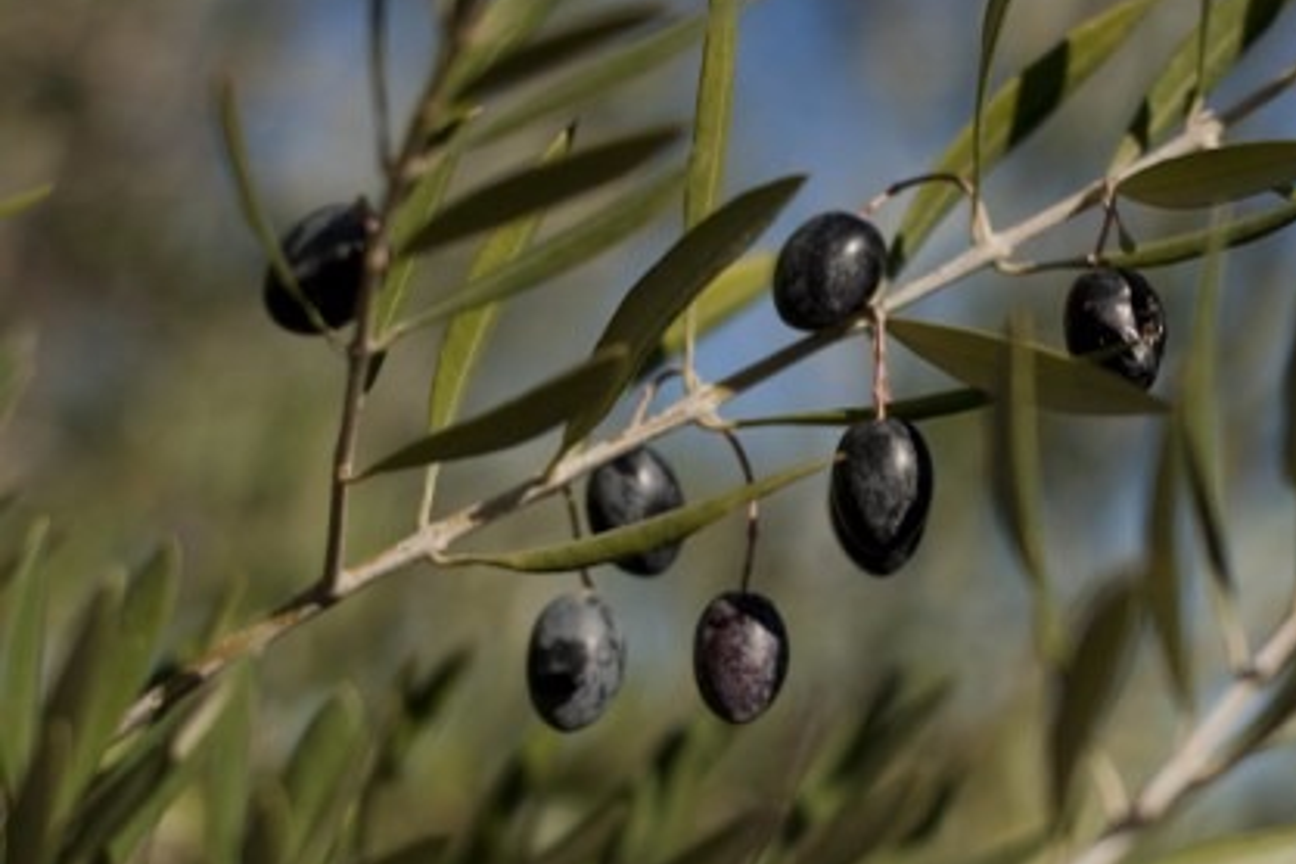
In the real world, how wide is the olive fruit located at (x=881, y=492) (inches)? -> approx. 0.5 in
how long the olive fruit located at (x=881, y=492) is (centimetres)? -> approx. 2.1 cm
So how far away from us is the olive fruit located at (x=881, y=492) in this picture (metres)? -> approx. 0.408 m
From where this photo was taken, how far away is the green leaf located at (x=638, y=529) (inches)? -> approx. 14.8 in
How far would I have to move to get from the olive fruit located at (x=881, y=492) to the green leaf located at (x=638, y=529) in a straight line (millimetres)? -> approx. 46 mm
